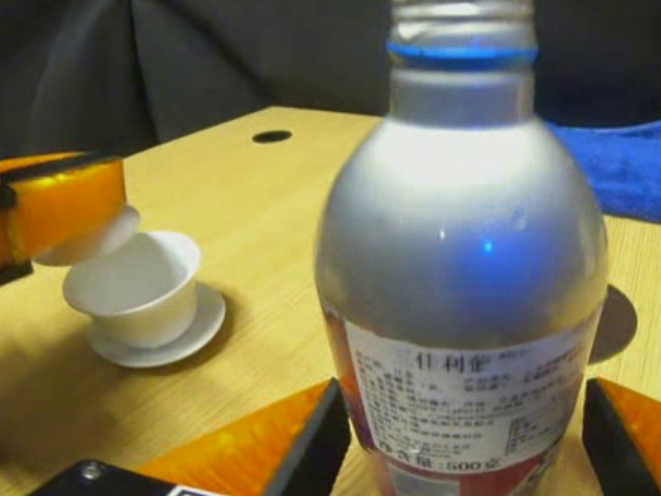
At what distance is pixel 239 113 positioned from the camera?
0.818 meters

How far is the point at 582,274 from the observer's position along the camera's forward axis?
80mm

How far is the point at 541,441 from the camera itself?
0.350ft

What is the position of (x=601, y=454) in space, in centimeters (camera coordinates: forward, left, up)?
(11.3, -7.2, -7.2)

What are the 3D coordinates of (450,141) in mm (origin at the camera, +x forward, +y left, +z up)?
(76, -19, 20)

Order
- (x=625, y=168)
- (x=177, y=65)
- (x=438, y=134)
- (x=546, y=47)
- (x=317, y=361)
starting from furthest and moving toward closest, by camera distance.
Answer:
(x=177, y=65) > (x=546, y=47) > (x=625, y=168) > (x=317, y=361) > (x=438, y=134)

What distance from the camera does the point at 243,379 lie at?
0.266 metres

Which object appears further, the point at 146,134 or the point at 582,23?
the point at 146,134

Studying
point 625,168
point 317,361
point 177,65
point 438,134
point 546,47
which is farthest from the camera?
point 177,65

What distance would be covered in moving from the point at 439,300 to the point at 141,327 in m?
0.247

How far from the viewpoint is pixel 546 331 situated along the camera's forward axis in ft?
0.268

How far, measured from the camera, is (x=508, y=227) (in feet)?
0.245

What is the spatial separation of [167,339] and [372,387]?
0.736 ft

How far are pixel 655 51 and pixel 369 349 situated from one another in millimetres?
476

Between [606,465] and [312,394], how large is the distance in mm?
92

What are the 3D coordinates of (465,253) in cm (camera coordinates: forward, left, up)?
(7.6, -2.2, -0.1)

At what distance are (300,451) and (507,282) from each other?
0.261ft

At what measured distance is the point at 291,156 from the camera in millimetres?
556

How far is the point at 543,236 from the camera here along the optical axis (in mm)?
75

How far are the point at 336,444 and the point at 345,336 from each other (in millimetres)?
67

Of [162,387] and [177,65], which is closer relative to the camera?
[162,387]

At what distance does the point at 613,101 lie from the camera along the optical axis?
42.8 centimetres

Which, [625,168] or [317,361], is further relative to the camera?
[625,168]
